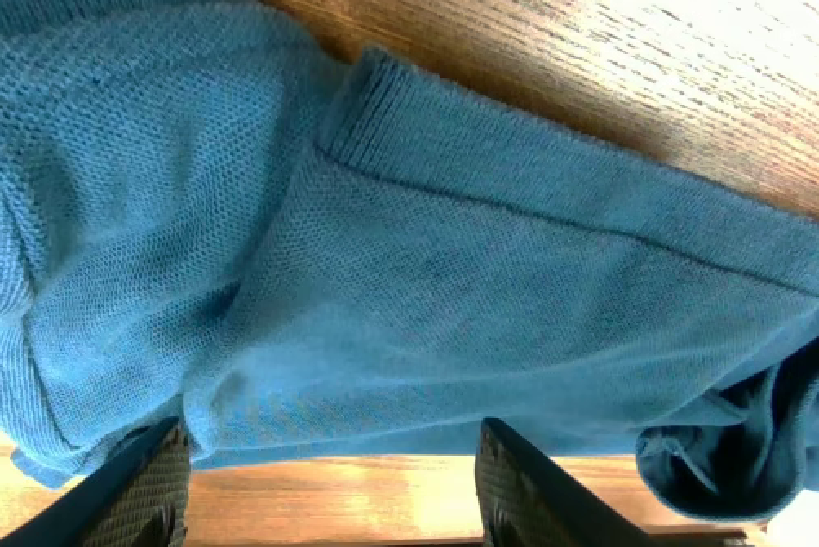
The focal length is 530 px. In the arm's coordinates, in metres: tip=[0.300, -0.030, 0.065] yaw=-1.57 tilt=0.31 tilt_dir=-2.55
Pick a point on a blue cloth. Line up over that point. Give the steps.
Blue cloth: pixel (297, 252)
Where the gripper would land: (301, 274)
Offset right in the image ≈ 0.000 m
Offset up in the image ≈ 0.006 m
Image right, in the arm's axes = (cos(yaw), sin(yaw)) = (cos(-1.57), sin(-1.57)) = (0.001, -1.000)
Image up, in the arm's axes = (-sin(yaw), cos(yaw)) = (1.000, 0.001)
Move = offset right × image right + offset up × image up = 0.000 × (0.001, -1.000) + 0.006 × (1.000, 0.001) = (0.006, 0.000) m
New position = tip + move = (0.300, -0.030) + (0.006, 0.000) = (0.306, -0.030) m
Length of the move = √(0.006² + 0.000²) = 0.006 m
Lined up before moving (within 0.02 m)? 0.006 < 0.02, so yes
